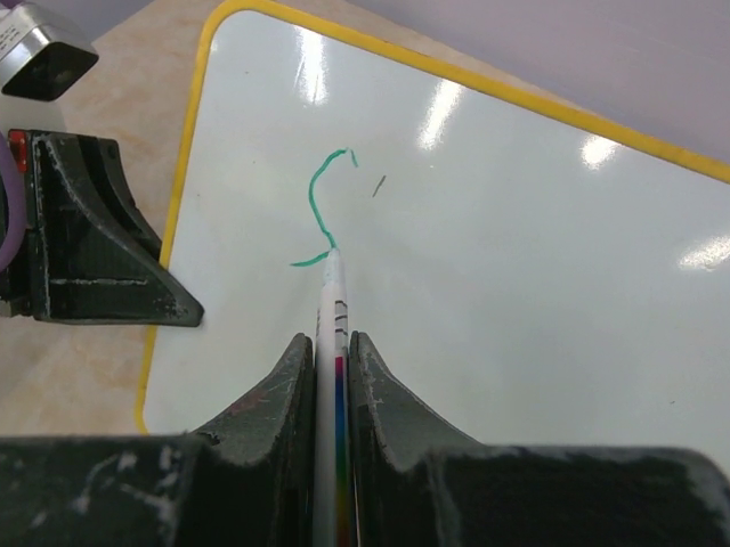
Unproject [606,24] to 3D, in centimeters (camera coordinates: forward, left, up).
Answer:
(48.2, -23.3, 24.1)

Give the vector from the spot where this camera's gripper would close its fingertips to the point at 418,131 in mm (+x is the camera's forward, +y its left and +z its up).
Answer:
(67, -32, 83)

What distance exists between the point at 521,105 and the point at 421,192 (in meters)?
0.054

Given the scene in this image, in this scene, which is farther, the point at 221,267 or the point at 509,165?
the point at 221,267

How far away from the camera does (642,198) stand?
0.204 meters

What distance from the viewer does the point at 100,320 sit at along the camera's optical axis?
26.2 cm

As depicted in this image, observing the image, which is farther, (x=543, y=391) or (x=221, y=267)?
(x=221, y=267)

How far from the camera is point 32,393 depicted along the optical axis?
0.368 m

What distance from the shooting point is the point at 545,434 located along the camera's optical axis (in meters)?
0.240

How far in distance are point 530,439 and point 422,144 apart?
0.496ft

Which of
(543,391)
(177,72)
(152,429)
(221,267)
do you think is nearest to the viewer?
(543,391)

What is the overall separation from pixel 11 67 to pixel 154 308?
136 millimetres

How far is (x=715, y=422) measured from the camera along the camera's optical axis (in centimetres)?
21.8

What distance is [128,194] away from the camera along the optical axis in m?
0.292

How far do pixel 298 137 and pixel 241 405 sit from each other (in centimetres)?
16.4

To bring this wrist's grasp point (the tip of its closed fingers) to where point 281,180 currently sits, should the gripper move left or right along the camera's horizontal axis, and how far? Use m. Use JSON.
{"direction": "left", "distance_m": 0.031}

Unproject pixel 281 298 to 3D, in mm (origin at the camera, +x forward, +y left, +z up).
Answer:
(260, 44, -13)

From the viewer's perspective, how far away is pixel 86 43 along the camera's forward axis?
0.257 m

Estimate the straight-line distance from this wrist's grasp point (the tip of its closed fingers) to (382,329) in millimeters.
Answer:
101

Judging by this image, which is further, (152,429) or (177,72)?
(177,72)

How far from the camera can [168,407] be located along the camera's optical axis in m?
0.310

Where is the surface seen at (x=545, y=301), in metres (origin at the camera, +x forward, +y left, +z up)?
(0.224, -0.081, -0.013)

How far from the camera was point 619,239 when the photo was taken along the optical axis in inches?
8.28

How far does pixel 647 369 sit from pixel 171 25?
618 mm

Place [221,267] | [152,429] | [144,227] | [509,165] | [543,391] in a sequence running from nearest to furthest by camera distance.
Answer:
[509,165]
[543,391]
[221,267]
[144,227]
[152,429]

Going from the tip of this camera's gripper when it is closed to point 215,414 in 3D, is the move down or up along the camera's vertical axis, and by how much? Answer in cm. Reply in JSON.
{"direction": "down", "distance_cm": 6.7}

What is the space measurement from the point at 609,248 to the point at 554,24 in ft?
1.302
